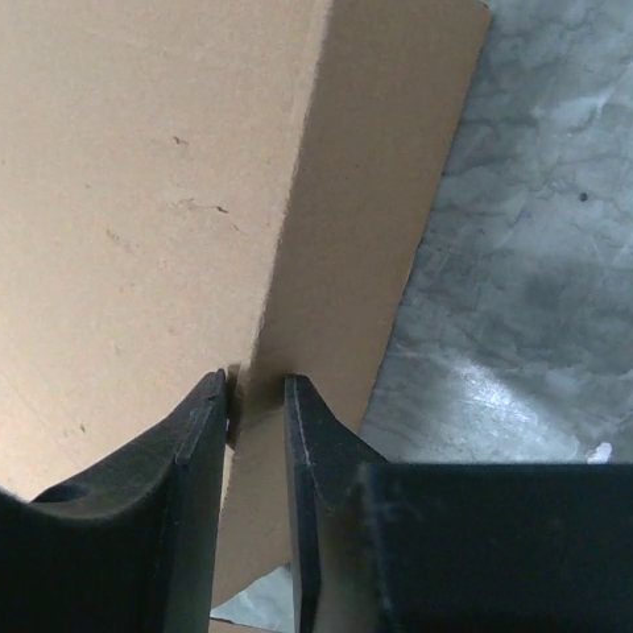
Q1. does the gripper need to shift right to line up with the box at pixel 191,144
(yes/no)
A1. No

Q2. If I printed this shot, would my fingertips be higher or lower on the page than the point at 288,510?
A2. Higher

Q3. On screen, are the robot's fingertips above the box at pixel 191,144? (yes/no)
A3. No

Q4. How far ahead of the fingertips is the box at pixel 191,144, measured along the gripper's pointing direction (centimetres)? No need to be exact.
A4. 4 centimetres

